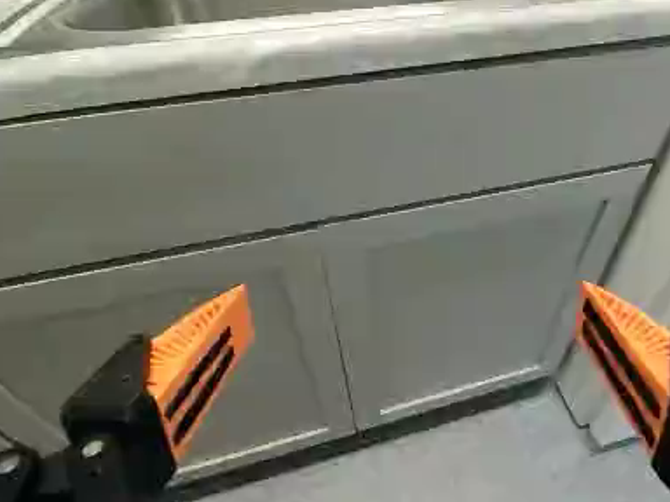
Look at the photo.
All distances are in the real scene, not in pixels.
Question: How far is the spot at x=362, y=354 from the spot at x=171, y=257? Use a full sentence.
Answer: The distance separating the spot at x=362, y=354 and the spot at x=171, y=257 is roughly 31.9 cm.

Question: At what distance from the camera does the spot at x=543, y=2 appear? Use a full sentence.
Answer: From where the picture was taken, the spot at x=543, y=2 is about 34.8 cm away.

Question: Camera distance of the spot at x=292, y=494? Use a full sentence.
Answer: The spot at x=292, y=494 appears at a camera distance of 82.8 cm.

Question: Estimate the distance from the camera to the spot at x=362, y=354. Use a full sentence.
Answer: The distance from the camera to the spot at x=362, y=354 is 65.3 cm.

